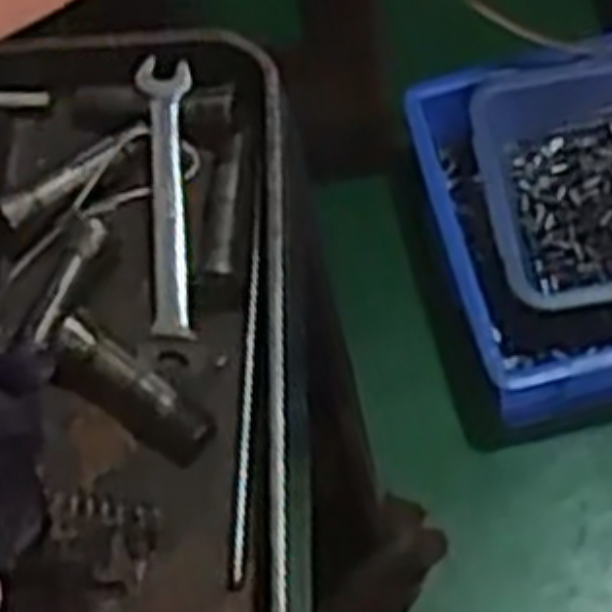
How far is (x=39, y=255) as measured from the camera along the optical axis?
0.66m

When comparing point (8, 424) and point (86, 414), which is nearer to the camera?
point (8, 424)

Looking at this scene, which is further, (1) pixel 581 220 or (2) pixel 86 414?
(1) pixel 581 220

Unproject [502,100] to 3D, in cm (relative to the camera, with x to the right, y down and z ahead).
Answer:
(17.9, -18.8, 133.8)

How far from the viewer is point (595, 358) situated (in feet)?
3.96

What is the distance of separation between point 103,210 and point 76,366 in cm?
8.5

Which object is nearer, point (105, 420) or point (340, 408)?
point (105, 420)

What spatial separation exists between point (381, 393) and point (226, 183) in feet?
2.27

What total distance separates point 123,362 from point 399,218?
82.3cm

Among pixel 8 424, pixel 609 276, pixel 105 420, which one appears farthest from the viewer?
pixel 609 276

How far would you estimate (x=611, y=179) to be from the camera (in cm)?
132.0

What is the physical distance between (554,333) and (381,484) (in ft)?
0.64

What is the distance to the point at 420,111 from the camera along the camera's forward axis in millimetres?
1347

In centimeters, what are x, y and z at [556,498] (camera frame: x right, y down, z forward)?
(21.6, 16.6, 127.8)

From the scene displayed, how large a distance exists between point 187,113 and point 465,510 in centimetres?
68.5

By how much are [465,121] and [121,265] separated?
0.75 meters

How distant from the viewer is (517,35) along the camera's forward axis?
1316 mm

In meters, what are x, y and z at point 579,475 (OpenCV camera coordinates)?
(0.238, 0.147, 1.285)

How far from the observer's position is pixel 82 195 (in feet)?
2.17

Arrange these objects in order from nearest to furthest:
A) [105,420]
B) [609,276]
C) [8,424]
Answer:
1. [8,424]
2. [105,420]
3. [609,276]

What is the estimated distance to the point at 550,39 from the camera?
4.369 feet

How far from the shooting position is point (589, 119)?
4.409 ft

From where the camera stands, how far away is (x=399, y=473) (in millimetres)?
1281
